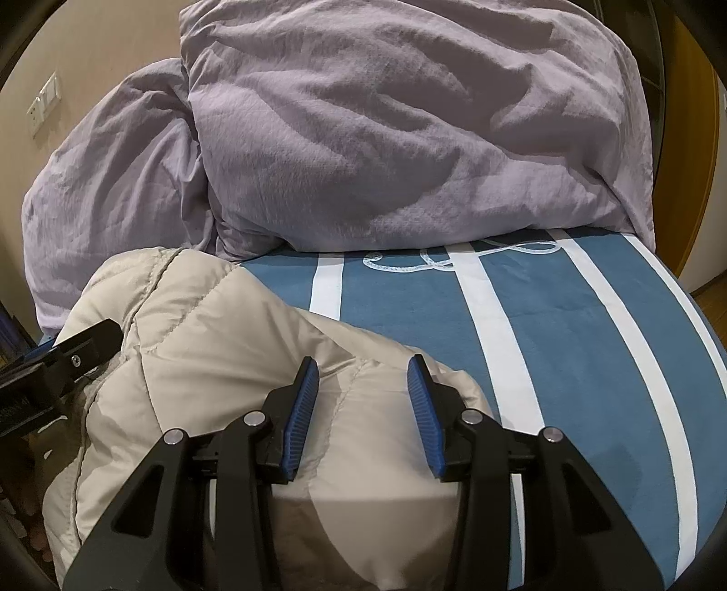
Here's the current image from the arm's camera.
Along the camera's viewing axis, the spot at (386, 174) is 222 mm out.
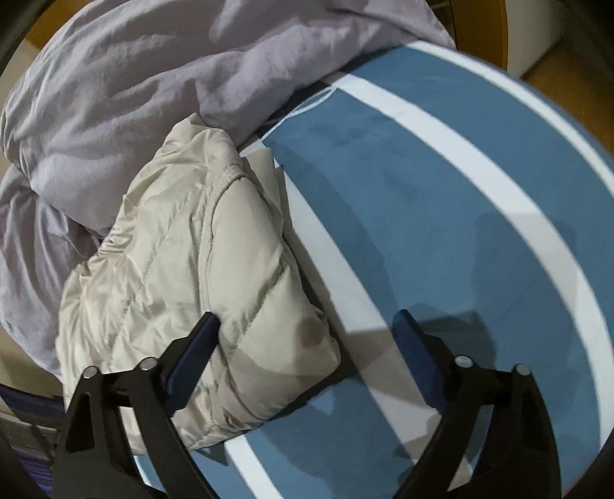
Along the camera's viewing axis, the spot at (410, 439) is 91 mm out.
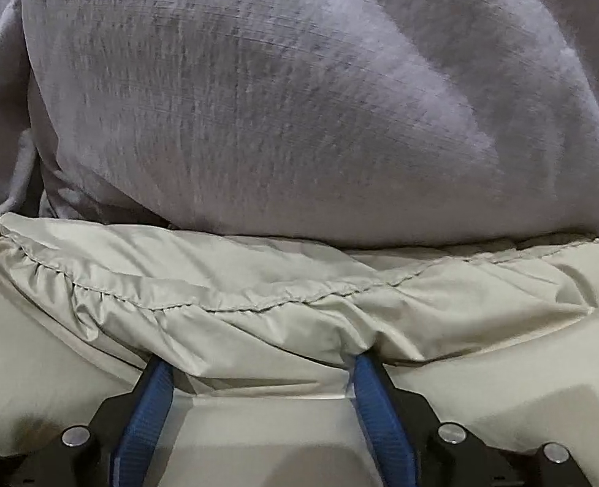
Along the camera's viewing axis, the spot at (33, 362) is 93 mm out.
